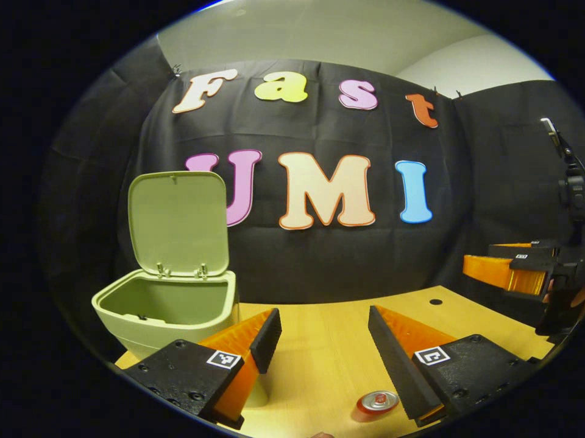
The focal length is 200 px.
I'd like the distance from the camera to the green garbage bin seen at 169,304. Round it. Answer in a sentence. From the lens, the green garbage bin seen at 169,304 is about 12 in away.
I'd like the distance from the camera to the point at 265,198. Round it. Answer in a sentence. From the lens, the point at 265,198 is about 26 in away.
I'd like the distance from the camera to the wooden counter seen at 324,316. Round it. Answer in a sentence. From the lens, the wooden counter seen at 324,316 is about 22 in away.
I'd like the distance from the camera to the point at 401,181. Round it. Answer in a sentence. From the lens, the point at 401,181 is about 26 in away.
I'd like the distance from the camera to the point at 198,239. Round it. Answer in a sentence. From the lens, the point at 198,239 is about 12 in away.
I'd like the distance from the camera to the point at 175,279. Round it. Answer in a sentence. From the lens, the point at 175,279 is about 11 in away.
